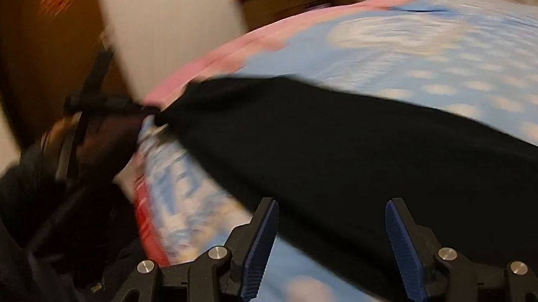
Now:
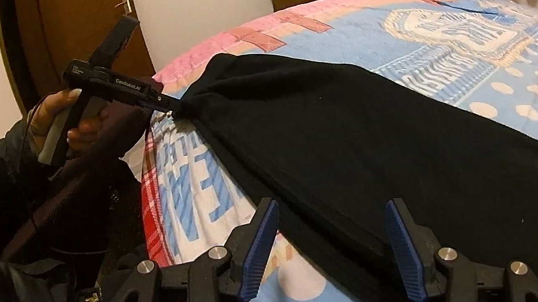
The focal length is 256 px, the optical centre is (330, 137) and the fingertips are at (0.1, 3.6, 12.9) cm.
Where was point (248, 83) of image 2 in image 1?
[216, 98]
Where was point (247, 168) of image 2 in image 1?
[229, 172]
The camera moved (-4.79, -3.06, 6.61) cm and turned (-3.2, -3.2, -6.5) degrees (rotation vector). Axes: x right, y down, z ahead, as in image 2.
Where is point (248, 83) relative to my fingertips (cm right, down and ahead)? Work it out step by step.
In image 1: (216, 98)
Lens distortion: too large to triangulate
Estimated depth: about 28.5 cm
Right of the camera: about -9.7 cm
Down from the camera: about -6.3 cm
Offset = (right, down, depth) - fingertips = (-9.7, -6.3, 28.5) - (0.1, 3.6, 12.9) = (-9.8, -9.9, 15.6) cm
Is that point where the fingertips would close? no
